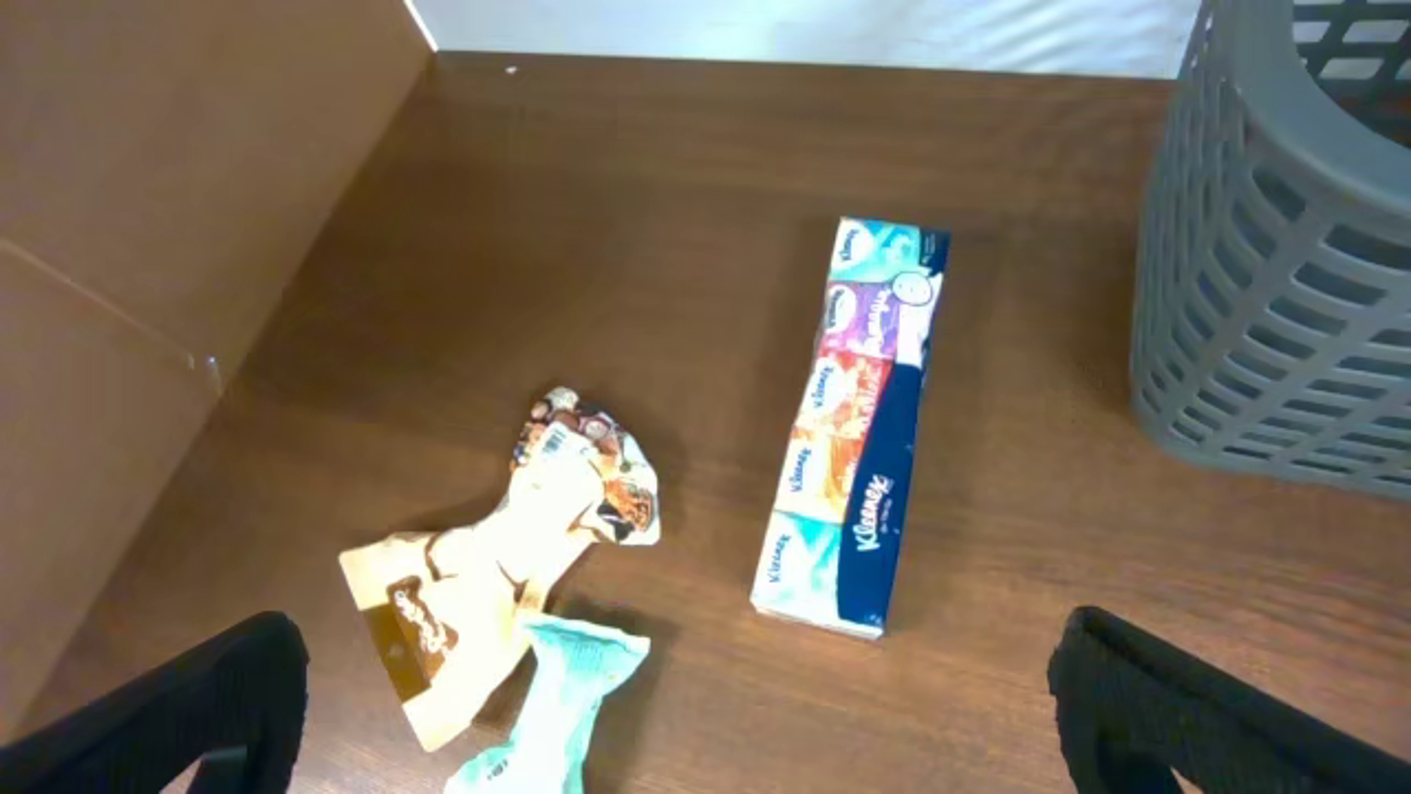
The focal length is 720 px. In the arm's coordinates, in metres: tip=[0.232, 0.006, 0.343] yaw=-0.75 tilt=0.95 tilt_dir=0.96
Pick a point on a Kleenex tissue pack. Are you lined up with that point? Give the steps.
Kleenex tissue pack: pixel (825, 574)
Going straight down, the gripper lands at: (821, 743)
Gap right in the image ~ 0.009 m
Gap up in the image ~ 0.082 m
Image right, in the arm's axes = (cos(yaw), sin(yaw)) = (cos(-0.75), sin(-0.75)) = (0.732, -0.682)
Image up, in the arm's axes = (-sin(yaw), cos(yaw)) = (0.682, 0.732)
Move = gap right * image right + gap up * image up = 0.009 * (0.732, -0.682) + 0.082 * (0.682, 0.732) = (0.063, 0.054) m
Goal = tip + move = (0.232, 0.006) + (0.063, 0.054) = (0.295, 0.060) m
Length of the move = sqrt(0.063**2 + 0.054**2) = 0.083 m
Lined up (within 0.02 m)? 0.083 >= 0.02, so no
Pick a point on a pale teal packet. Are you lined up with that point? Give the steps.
Pale teal packet: pixel (589, 653)
Going straight down, the gripper lands at: (821, 743)
Gap right in the image ~ -0.134 m
Gap up in the image ~ 0.047 m
Image right, in the arm's axes = (cos(yaw), sin(yaw)) = (cos(-0.75), sin(-0.75)) = (0.732, -0.682)
Image up, in the arm's axes = (-sin(yaw), cos(yaw)) = (0.682, 0.732)
Move = gap right * image right + gap up * image up = -0.134 * (0.732, -0.682) + 0.047 * (0.682, 0.732) = (-0.066, 0.126) m
Goal = tip + move = (0.232, 0.006) + (-0.066, 0.126) = (0.166, 0.132) m
Length of the move = sqrt((-0.066)**2 + 0.126**2) = 0.142 m
Lined up (within 0.02 m)? 0.142 >= 0.02, so no
